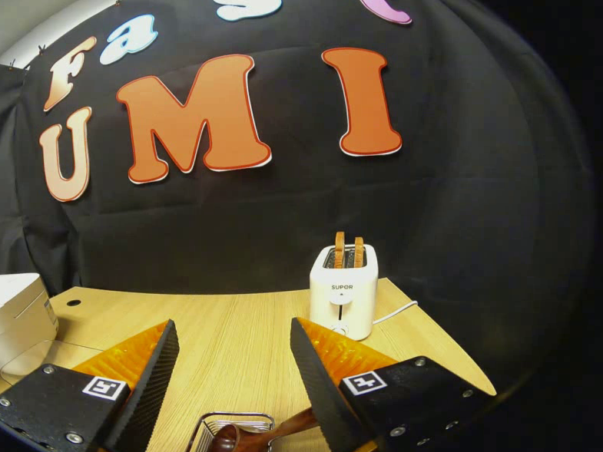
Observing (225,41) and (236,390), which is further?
(225,41)

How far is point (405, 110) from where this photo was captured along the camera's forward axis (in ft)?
1.588

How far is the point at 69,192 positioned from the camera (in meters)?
0.495

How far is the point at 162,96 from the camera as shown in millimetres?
436

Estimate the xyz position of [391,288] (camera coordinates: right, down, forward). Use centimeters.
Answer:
(24.0, 17.9, 59.4)

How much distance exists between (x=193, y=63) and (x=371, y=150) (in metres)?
0.469

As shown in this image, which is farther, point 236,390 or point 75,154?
point 75,154

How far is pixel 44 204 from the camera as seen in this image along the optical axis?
1.655 feet

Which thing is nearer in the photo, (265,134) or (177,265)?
(265,134)

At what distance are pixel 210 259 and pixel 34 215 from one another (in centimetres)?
75.6

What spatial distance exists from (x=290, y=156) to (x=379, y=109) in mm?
245

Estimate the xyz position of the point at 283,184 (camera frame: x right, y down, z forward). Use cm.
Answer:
(-3.6, -10.0, 52.5)

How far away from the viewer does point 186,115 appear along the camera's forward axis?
45.7 cm

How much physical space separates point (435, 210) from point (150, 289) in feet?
2.645

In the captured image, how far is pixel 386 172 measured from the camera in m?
0.527

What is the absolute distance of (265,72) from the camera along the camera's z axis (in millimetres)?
445

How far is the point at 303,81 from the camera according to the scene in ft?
1.499

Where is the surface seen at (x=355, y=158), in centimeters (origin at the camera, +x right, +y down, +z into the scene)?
(12.4, -16.1, 51.5)

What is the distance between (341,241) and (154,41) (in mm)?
742

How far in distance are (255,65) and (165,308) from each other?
719 millimetres

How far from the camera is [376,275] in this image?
0.389 meters
